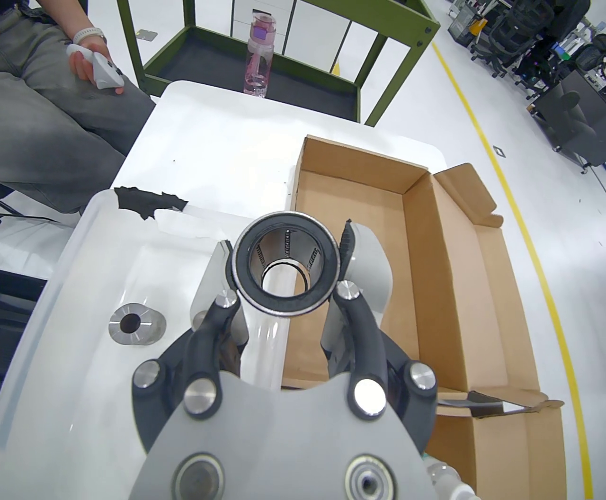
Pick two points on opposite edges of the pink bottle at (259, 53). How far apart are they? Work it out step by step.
Real size ≈ 7.3 cm
Edges: (247, 52), (272, 55)
Apparent size = √((272 − 247)² + (55 − 52)²) = 25 px
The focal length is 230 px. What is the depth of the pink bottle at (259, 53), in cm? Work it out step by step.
Depth = focal length × real size / apparent size = 230 × 7.3 / 25 = 67.2 cm
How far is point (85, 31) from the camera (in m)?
0.421
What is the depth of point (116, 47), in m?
1.261
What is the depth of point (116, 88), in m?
0.440
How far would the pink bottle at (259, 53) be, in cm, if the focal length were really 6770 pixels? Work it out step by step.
Depth = focal length × real size / apparent size = 6770 × 7.3 / 25 = 1976.8 cm
